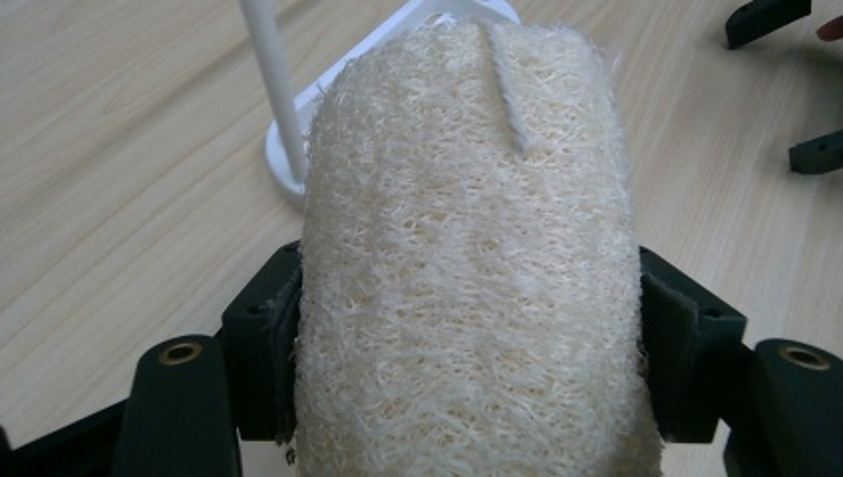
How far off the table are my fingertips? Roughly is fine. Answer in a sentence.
The fingertips are 7 cm off the table.
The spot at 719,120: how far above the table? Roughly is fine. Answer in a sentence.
Measured up from the table, the spot at 719,120 is at 0 cm.
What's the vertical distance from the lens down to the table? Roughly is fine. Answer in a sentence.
The camera is 17 cm above the table.
